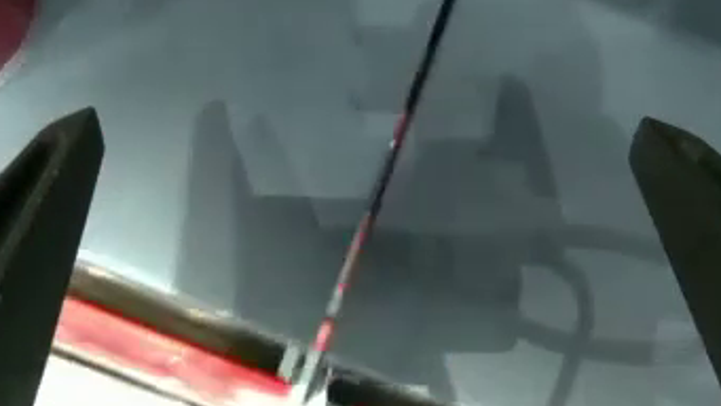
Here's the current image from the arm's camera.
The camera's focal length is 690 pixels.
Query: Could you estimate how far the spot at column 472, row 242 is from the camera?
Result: About 20.6 cm.
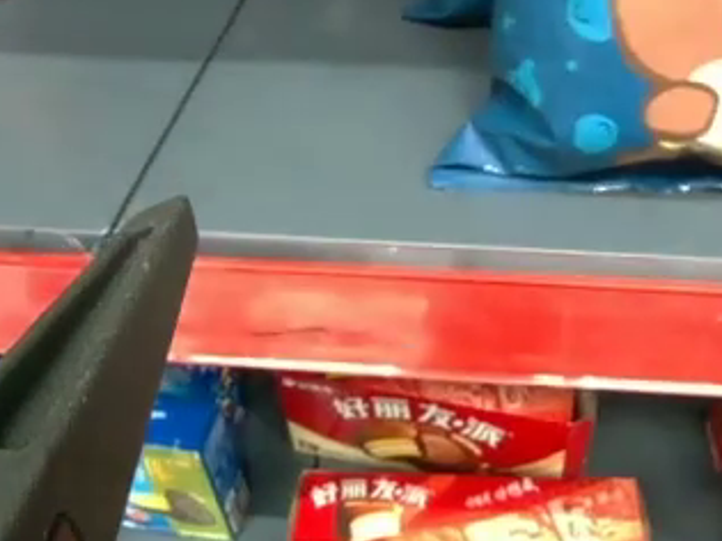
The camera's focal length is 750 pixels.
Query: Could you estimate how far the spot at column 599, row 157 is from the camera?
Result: About 27.0 cm.
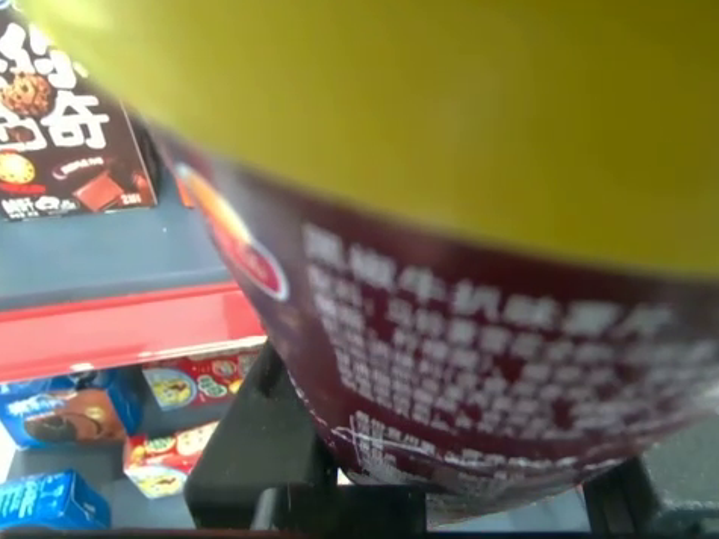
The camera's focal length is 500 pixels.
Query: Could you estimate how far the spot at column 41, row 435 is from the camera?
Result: About 60.4 cm.
